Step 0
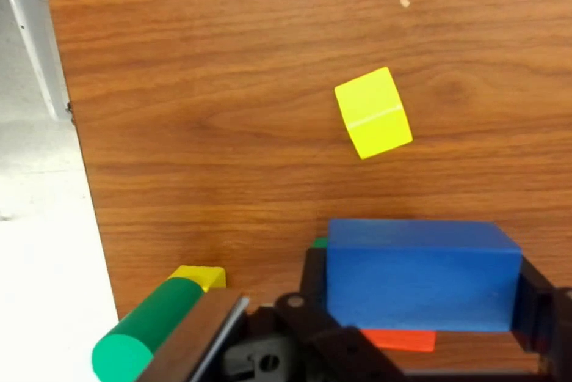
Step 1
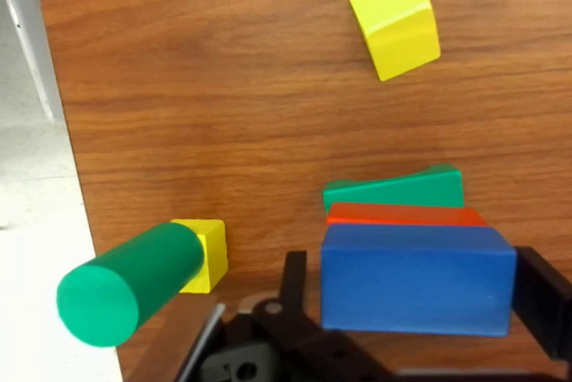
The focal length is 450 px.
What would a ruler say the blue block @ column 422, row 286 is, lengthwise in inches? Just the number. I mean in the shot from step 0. 2.4
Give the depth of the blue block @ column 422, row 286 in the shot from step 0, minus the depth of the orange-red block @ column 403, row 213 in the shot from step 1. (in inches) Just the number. -1.2
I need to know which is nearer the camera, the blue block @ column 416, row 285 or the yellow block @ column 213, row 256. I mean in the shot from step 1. blue block
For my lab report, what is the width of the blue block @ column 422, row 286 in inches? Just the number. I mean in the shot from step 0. 1.5
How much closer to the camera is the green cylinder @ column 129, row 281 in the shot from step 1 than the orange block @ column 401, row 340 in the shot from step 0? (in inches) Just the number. 2.9
